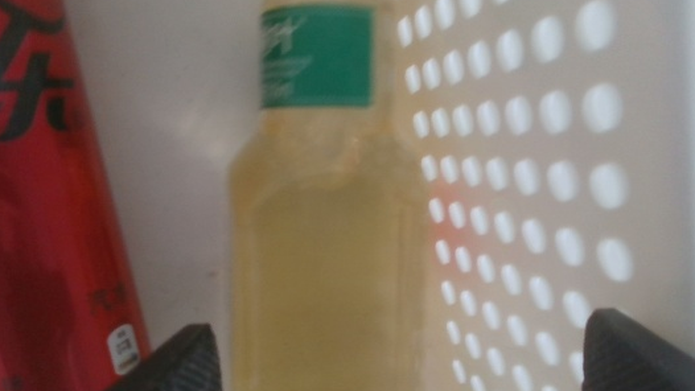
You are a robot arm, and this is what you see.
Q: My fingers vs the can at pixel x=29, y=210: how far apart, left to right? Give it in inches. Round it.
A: 4 inches to the left
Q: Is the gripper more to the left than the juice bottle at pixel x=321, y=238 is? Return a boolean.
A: False
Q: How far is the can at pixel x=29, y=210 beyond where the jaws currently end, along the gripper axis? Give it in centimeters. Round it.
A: 4 centimeters
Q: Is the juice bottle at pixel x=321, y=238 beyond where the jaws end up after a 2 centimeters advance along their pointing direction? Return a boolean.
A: True
